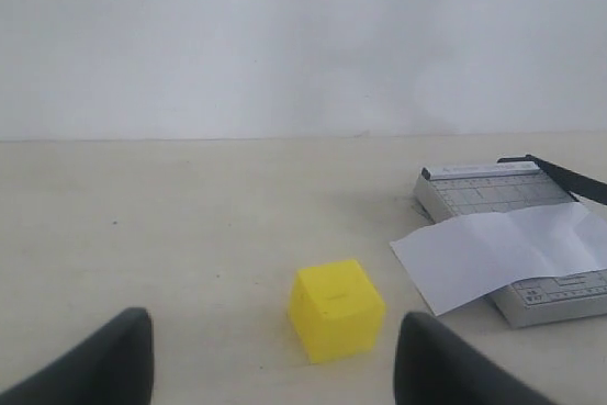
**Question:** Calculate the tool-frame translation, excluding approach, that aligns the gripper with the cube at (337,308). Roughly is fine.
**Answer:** Right 55mm, then down 151mm.

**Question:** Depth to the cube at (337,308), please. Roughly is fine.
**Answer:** 444mm.

